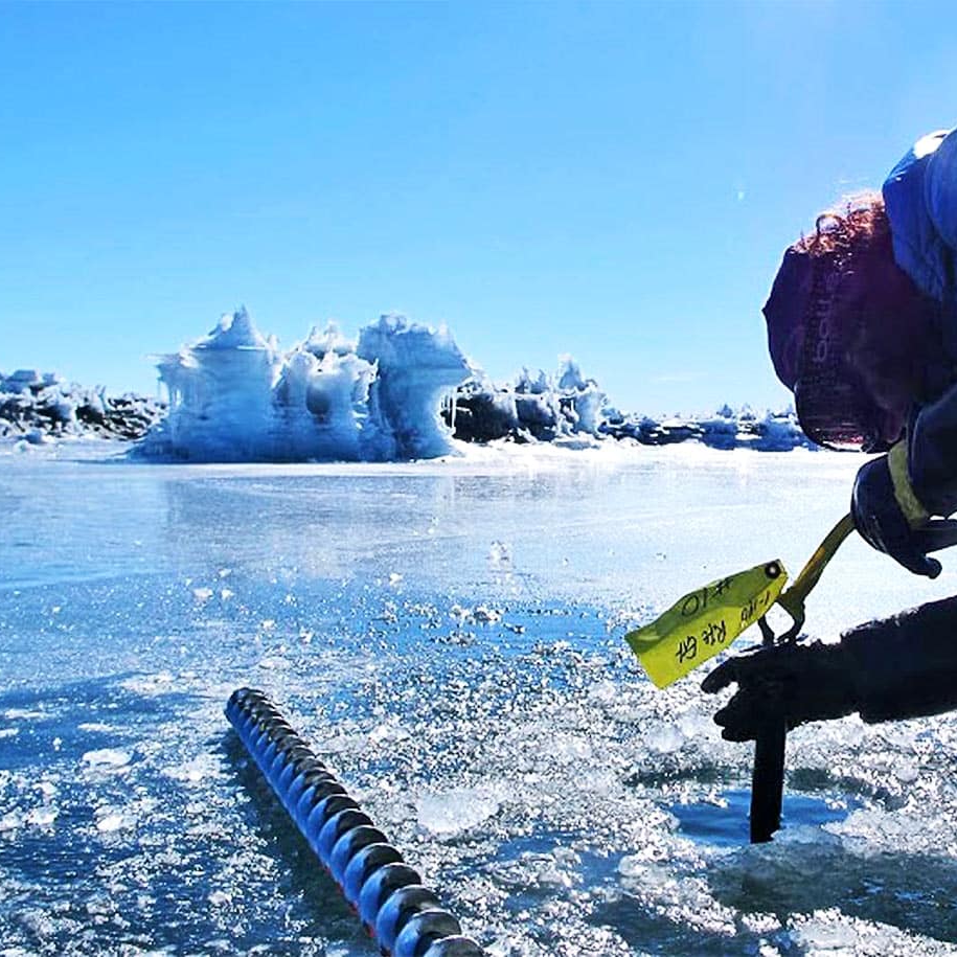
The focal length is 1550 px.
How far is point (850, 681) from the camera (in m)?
1.427
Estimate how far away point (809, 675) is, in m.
1.411
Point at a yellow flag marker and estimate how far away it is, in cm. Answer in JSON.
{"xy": [705, 622], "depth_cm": 144.3}
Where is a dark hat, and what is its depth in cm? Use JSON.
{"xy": [819, 351], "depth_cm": 152.3}
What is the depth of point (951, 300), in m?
1.464
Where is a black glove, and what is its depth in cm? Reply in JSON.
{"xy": [905, 663], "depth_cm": 143.9}
